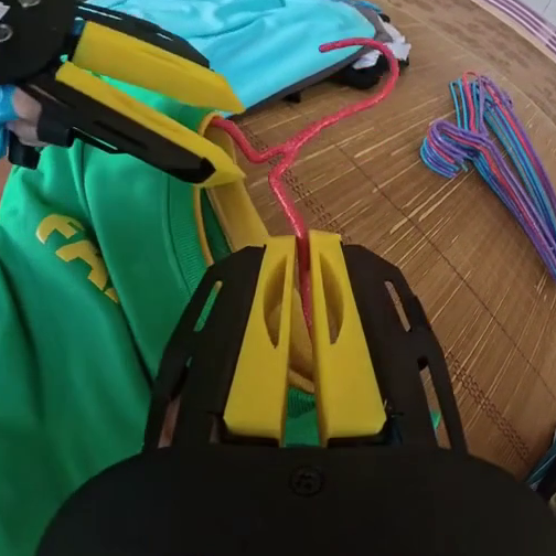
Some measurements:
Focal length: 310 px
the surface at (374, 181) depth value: 18 inches
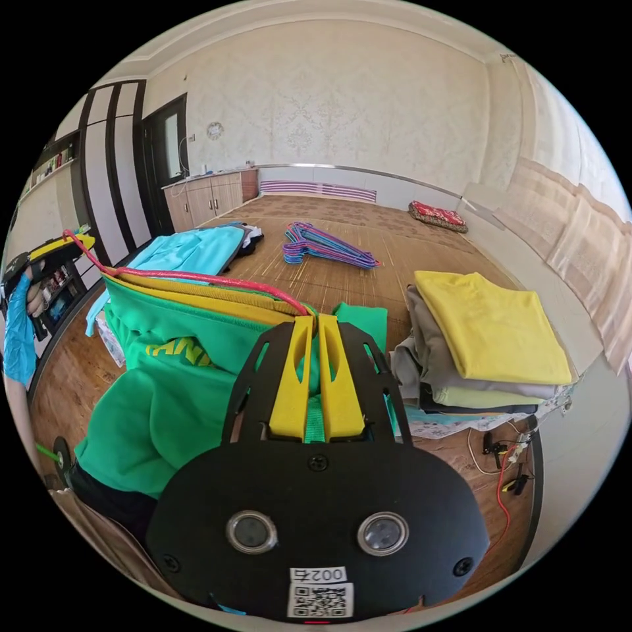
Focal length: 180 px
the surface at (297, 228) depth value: 36 inches
